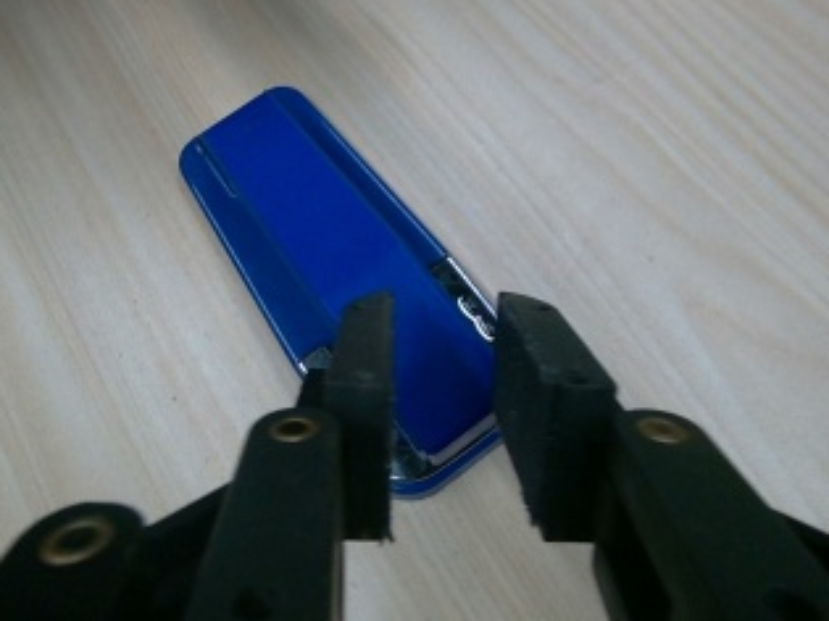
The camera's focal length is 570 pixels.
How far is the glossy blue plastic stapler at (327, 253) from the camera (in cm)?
17.7
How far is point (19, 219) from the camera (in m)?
0.197
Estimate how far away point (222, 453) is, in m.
0.170
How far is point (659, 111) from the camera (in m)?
0.190
